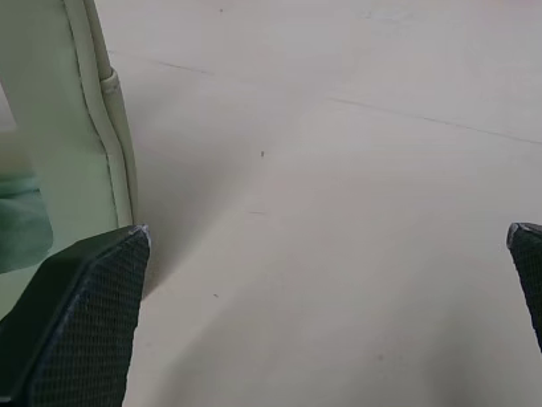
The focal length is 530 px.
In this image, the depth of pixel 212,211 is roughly 20.6 cm.
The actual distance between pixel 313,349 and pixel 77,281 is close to 9.9 cm.
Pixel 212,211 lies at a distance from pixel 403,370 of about 9.4 cm.
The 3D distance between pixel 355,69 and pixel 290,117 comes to 6.9 cm.
